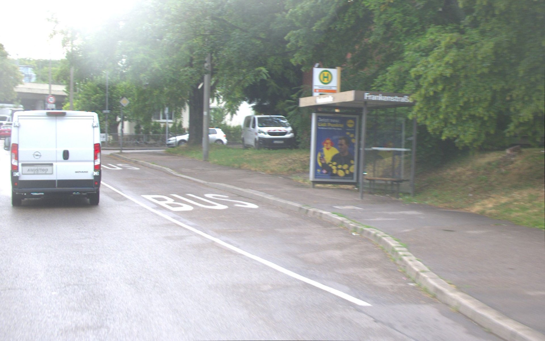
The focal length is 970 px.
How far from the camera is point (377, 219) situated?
18.2m

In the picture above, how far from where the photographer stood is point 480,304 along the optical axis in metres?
8.92

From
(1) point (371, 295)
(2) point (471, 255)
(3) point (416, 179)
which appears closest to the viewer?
(1) point (371, 295)

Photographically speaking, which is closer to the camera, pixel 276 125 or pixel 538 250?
pixel 538 250

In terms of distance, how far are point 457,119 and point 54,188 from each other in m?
8.88

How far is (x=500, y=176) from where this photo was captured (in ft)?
73.5

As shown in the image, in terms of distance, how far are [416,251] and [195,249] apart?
3.36 meters

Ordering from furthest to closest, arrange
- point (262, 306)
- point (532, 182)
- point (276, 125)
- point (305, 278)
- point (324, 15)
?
point (276, 125) > point (324, 15) > point (532, 182) > point (305, 278) > point (262, 306)

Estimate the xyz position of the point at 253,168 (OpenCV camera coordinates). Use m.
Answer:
(-0.65, 0.05, 36.71)

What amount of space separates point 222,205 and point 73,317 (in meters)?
13.7

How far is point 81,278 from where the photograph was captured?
458 inches

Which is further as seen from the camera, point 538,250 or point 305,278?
point 538,250

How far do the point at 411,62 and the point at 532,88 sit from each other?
10.6 metres

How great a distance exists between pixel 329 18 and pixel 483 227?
1494cm

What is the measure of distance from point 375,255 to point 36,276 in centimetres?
482

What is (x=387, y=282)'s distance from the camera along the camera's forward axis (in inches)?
447

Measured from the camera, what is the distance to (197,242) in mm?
15409

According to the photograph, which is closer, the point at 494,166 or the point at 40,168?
the point at 40,168

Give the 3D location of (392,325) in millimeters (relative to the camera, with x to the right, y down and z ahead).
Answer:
(1074, 1384, 8559)

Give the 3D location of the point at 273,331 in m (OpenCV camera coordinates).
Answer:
(0.02, 1.39, 8.29)

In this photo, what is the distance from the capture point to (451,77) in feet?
65.5

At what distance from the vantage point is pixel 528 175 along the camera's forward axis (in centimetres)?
2126

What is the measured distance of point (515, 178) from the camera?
70.8ft
